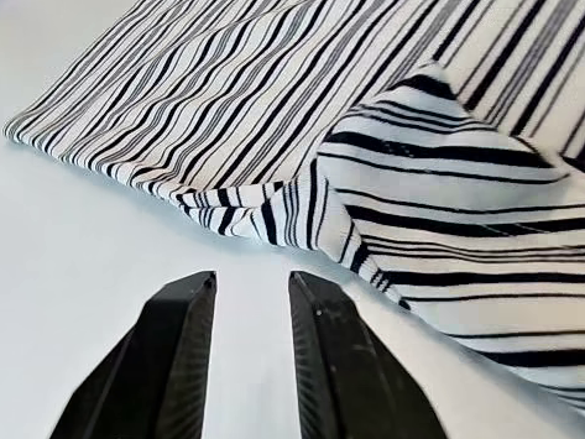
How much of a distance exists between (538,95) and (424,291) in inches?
3.35

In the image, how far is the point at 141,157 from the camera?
0.667ft

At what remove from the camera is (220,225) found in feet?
0.501

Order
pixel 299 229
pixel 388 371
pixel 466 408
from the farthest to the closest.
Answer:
1. pixel 299 229
2. pixel 466 408
3. pixel 388 371

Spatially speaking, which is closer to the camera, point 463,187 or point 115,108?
point 463,187

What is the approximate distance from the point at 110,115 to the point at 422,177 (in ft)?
0.663

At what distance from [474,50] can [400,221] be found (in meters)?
0.089

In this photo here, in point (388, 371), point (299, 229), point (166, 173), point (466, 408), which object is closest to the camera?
point (388, 371)

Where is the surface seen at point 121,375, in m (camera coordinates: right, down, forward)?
(-0.028, 0.025, 0.056)

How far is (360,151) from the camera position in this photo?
0.124m

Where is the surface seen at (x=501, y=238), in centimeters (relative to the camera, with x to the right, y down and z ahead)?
(6.2, 0.6, 11.7)

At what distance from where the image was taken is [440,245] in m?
0.120

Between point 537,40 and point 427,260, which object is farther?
point 537,40

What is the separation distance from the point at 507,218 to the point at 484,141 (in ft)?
0.078

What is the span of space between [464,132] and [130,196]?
15.1 centimetres

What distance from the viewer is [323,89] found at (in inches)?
7.49

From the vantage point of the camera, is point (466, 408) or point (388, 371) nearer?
point (388, 371)

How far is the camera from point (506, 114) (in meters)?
0.144

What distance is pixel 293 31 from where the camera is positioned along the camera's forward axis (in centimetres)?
22.9

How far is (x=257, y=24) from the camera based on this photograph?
0.248 metres

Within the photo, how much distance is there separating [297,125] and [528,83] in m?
0.089

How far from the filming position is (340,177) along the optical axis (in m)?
0.127

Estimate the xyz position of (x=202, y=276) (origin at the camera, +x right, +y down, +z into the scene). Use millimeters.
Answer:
(-22, 14, 90)
